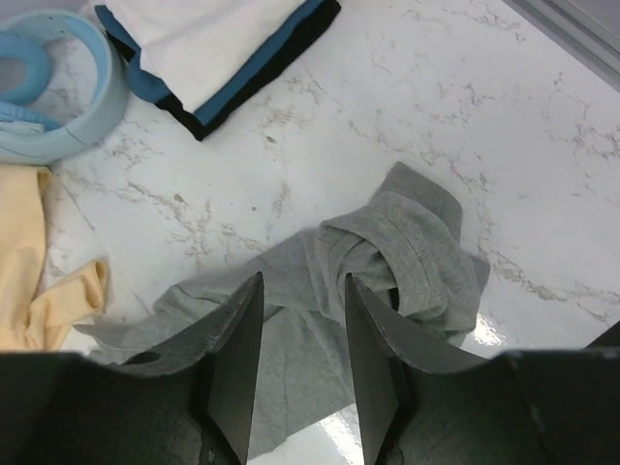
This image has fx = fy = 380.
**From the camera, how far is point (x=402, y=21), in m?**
Roughly 0.41 m

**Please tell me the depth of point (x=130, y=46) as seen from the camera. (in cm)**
Roughly 45 cm

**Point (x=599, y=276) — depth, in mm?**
Roughly 340 mm

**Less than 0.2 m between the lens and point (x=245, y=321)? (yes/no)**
Yes

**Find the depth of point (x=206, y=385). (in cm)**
Roughly 6 cm

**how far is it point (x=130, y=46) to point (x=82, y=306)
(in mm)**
Roughly 308 mm

